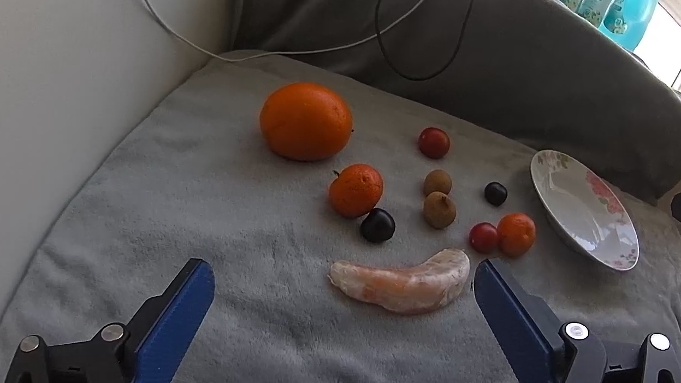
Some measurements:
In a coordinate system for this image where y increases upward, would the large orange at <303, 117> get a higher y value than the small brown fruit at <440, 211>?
Yes.
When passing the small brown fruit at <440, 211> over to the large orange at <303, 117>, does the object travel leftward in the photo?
Yes.
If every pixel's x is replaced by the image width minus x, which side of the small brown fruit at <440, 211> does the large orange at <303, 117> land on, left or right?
Right.
